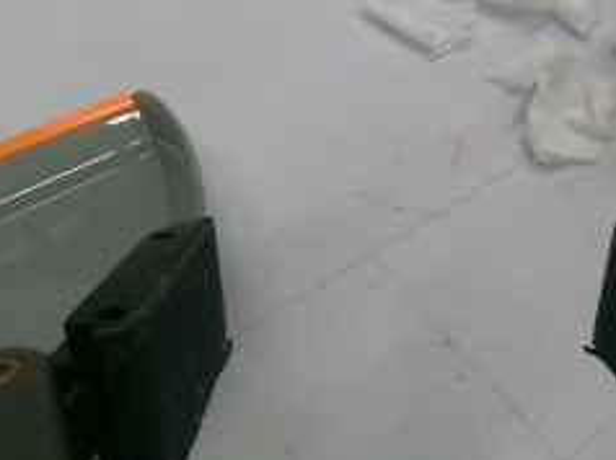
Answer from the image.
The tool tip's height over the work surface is 7.1 cm.
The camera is 16.2 cm above the work surface.
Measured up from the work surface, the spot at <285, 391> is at 0.0 cm.
